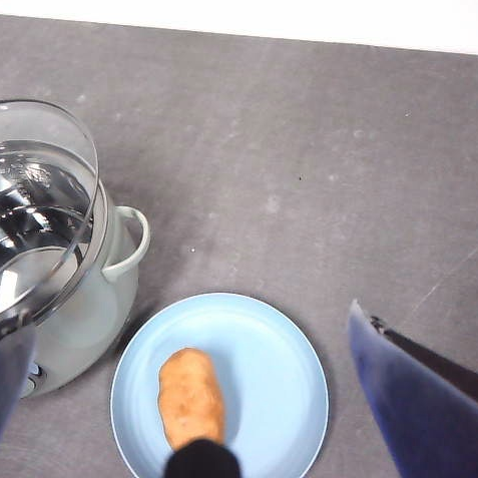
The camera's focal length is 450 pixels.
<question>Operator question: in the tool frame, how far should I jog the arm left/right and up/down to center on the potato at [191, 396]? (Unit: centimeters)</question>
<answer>left 0.3 centimeters / down 19.6 centimeters</answer>
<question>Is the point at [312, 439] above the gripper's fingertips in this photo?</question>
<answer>no</answer>
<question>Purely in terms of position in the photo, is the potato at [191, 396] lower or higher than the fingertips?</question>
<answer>lower</answer>
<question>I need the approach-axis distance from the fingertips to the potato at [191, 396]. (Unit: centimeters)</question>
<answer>19.7 centimeters</answer>
